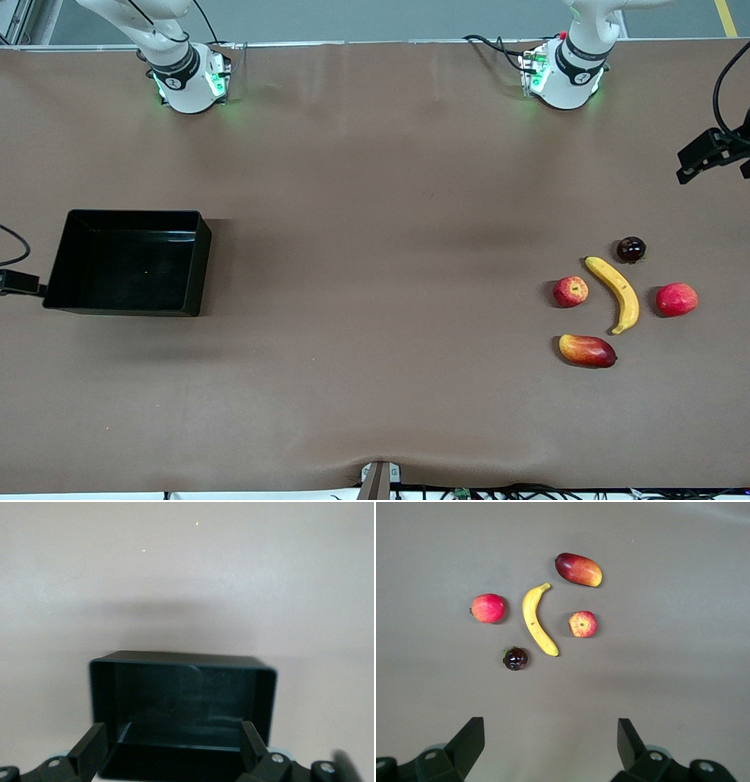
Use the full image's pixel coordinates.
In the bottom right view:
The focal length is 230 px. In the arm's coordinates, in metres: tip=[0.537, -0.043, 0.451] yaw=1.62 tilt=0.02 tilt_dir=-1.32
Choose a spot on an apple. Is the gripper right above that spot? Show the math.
Apple: at (582, 624)
Going straight down, the gripper lands at: (565, 651)
Gap right in the image ≈ 0.047 m
Gap up in the image ≈ 0.074 m
Image right, in the arm's axes = (cos(yaw), sin(yaw)) = (cos(1.62), sin(1.62)) = (-0.049, 0.999)
Image up, in the arm's axes = (-sin(yaw), cos(yaw)) = (-0.999, -0.049)
Move = gap right * image right + gap up * image up = 0.047 * (-0.049, 0.999) + 0.074 * (-0.999, -0.049) = (-0.076, 0.043) m
Goal = tip + move = (0.537, -0.043) + (-0.076, 0.043) = (0.461, 0.000) m
Length of the move = sqrt((-0.076)^2 + 0.043^2) = 0.087 m
Lined up (within 0.02 m)? 0.087 >= 0.02, so no
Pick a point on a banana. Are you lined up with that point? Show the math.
Banana: at (536, 620)
Going straight down, the gripper lands at: (565, 651)
Gap right in the image ≈ -0.069 m
Gap up in the image ≈ 0.085 m
Image right, in the arm's axes = (cos(yaw), sin(yaw)) = (cos(1.62), sin(1.62)) = (-0.049, 0.999)
Image up, in the arm's axes = (-sin(yaw), cos(yaw)) = (-0.999, -0.049)
Move = gap right * image right + gap up * image up = -0.069 * (-0.049, 0.999) + 0.085 * (-0.999, -0.049) = (-0.082, -0.073) m
Goal = tip + move = (0.537, -0.043) + (-0.082, -0.073) = (0.455, -0.116) m
Length of the move = sqrt((-0.082)^2 + (-0.073)^2) = 0.110 m
Lined up (within 0.02 m)? 0.110 >= 0.02, so no
